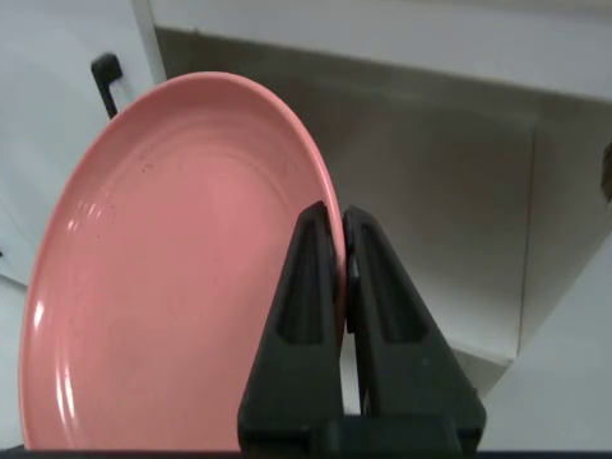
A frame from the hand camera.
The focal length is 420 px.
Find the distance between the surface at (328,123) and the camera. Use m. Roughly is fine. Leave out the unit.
0.70
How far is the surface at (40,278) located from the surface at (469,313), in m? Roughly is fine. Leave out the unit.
0.41
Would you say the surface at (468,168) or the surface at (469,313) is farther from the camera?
surface at (468,168)
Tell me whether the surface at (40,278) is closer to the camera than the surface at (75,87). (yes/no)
Yes.
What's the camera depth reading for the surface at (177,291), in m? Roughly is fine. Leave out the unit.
0.16
